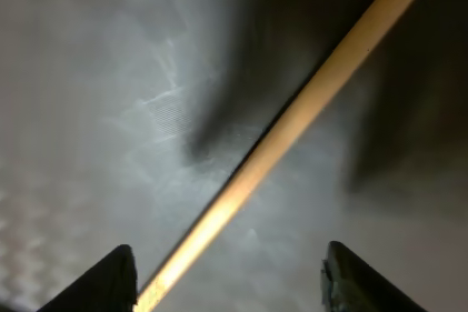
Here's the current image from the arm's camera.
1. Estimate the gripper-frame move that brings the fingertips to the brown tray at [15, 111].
7.0 cm to the left; 3.0 cm up; 4.2 cm forward
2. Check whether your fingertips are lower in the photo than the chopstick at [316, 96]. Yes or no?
yes
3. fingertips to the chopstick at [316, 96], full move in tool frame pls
2.5 cm to the right; 4.2 cm up; 2.1 cm forward
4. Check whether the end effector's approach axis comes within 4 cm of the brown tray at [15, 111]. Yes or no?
no
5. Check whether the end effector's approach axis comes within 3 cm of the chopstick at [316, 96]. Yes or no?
no
